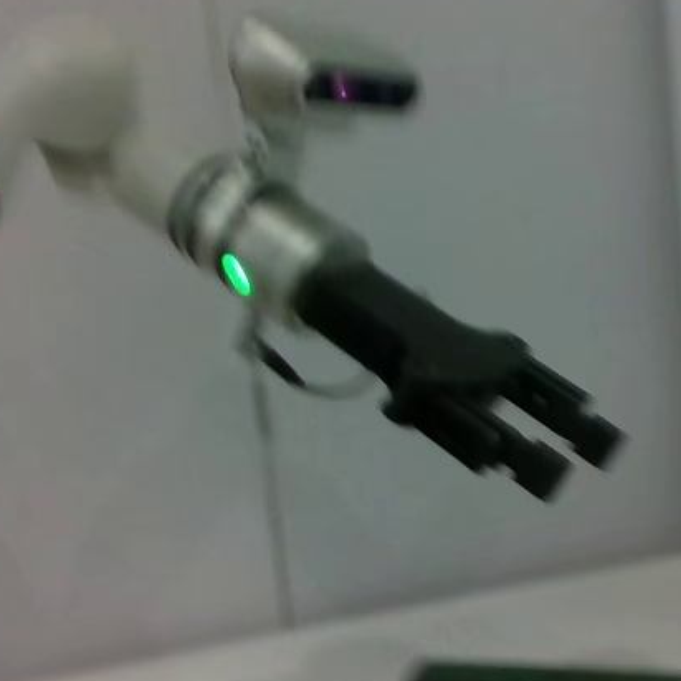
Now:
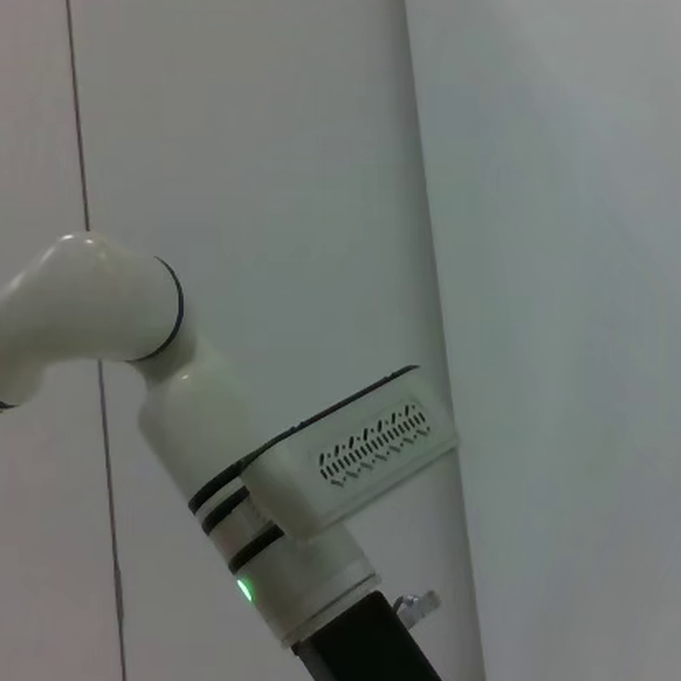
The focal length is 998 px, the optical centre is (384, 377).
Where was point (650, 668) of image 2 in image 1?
out of view
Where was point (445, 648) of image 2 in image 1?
[666, 483]
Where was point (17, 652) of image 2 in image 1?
[159, 483]
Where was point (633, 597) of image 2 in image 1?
out of view
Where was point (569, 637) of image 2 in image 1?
out of view
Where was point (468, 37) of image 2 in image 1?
out of view
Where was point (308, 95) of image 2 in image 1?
out of view
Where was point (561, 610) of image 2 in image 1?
out of view
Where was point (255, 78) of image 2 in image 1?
out of view
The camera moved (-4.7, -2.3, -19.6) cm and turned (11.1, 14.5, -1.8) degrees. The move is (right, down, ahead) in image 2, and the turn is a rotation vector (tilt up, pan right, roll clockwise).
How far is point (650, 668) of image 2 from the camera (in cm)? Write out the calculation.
In image 1: out of view, so can't triangulate
Depth ≈ 79.4 cm
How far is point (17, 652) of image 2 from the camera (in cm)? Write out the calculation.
In image 1: (159, 483)
Lens distortion: small
With the camera's turn undone = (159, 483) rotated by (-11.1, -14.5, 1.8) degrees = (-154, 695)
Disparity in x = -154 − 17 = -171 px
Pixels from centre = -154 − 384 = -538 px
Depth = (focal length × move right − pixels from centre × move ahead) / disparity = (998 × (-4.7) − (-538) × (-19.6)) / (-171) = (-4690.6 − 10544.8) / (-171) = -15235.4 / (-171) = 89.1 cm
